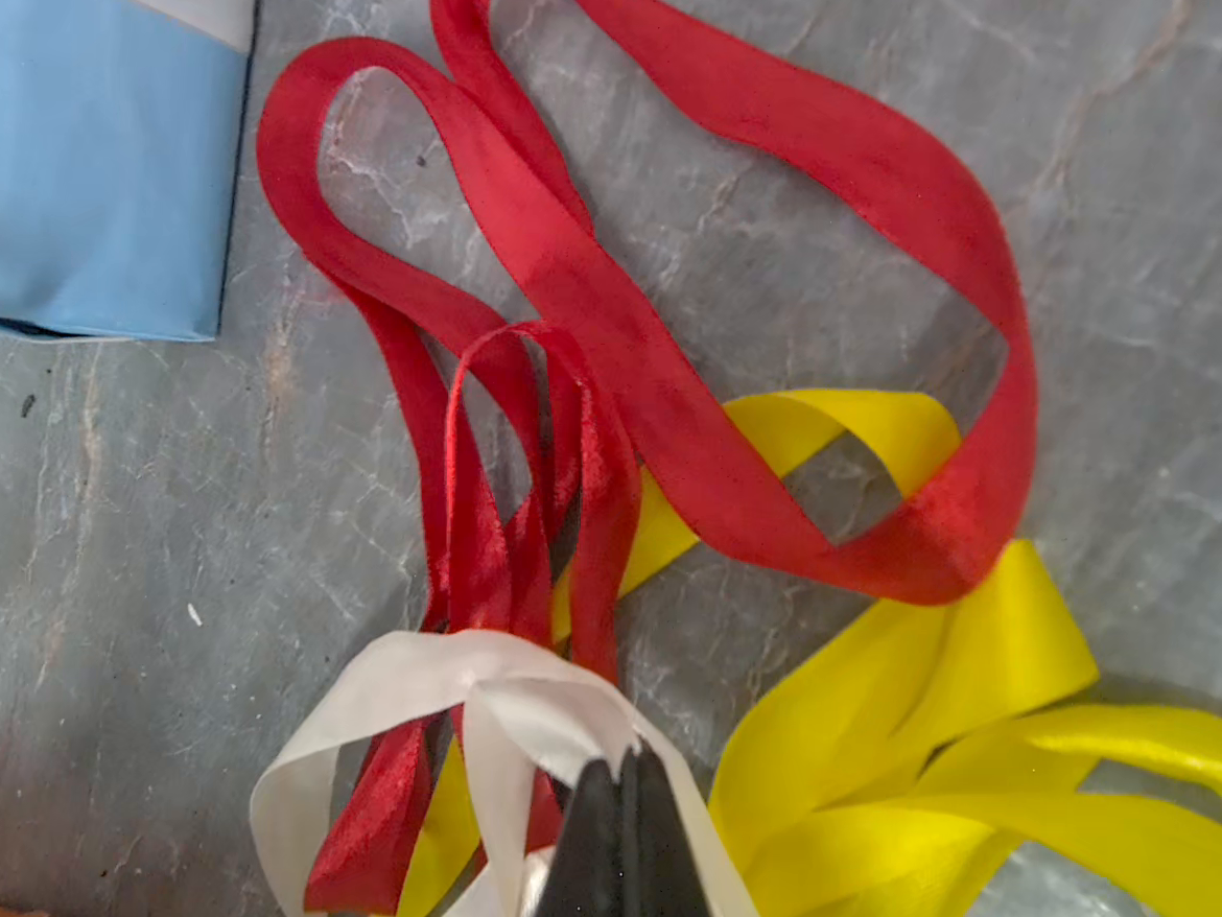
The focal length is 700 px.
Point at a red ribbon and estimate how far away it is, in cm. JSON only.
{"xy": [775, 108], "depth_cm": 13.6}
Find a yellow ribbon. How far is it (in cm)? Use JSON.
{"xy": [893, 769], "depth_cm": 11.6}
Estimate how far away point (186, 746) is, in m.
0.23
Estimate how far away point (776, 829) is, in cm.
12.7
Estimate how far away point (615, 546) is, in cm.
14.2
